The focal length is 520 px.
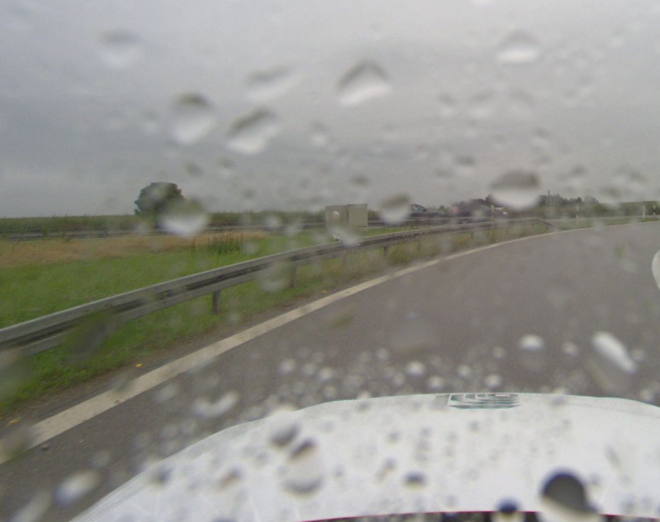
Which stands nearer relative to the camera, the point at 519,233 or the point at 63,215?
the point at 519,233

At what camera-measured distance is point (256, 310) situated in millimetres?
7595

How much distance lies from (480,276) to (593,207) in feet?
135

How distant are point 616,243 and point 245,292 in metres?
13.0

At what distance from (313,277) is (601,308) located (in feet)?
17.1

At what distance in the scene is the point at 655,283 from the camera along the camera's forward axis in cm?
844

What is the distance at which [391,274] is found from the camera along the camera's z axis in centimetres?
1053

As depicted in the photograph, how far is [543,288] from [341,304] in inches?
135

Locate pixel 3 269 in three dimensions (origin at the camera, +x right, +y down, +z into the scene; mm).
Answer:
(-5726, 49, 11571)

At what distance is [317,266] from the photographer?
34.3 feet

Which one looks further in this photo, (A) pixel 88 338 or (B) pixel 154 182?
(B) pixel 154 182

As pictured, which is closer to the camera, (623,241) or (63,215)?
(623,241)

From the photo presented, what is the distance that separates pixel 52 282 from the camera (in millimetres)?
10654

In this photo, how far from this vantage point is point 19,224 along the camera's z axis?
42.9 m

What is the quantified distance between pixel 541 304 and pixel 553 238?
495 inches

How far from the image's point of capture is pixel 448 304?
7.35m

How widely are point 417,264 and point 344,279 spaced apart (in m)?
2.61

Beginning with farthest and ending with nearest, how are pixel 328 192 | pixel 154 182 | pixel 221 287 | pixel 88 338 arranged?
pixel 154 182, pixel 328 192, pixel 221 287, pixel 88 338

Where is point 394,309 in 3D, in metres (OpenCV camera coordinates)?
(0.94, 0.66, 7.29)

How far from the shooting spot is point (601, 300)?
23.8 ft

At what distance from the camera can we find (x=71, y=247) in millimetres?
17306

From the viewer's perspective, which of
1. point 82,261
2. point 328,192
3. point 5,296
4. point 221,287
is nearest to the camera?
point 221,287

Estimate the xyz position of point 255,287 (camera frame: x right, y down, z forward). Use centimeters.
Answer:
(-109, 40, 914)
